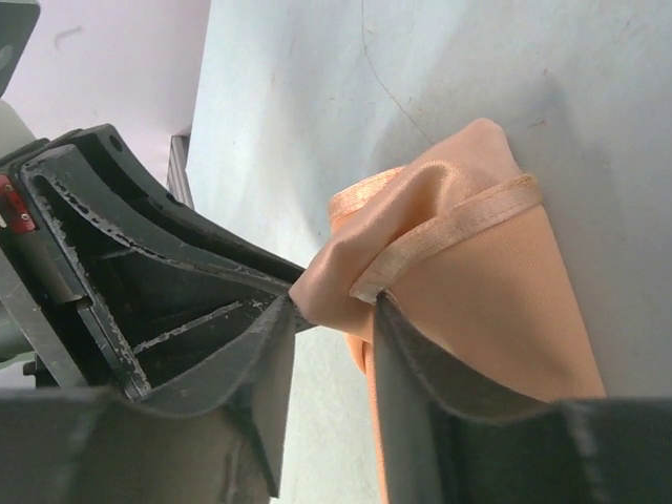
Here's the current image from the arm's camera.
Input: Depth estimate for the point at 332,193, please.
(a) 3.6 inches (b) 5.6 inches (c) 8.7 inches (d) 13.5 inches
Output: c
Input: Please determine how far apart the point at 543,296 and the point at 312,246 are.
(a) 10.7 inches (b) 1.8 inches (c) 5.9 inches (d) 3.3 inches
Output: c
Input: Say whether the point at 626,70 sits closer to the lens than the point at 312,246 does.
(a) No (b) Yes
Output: b
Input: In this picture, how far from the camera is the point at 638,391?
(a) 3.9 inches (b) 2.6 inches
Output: a
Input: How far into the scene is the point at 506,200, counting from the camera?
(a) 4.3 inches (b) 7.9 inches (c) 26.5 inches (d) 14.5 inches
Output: a
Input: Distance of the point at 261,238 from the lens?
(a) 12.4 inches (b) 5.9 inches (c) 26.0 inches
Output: a
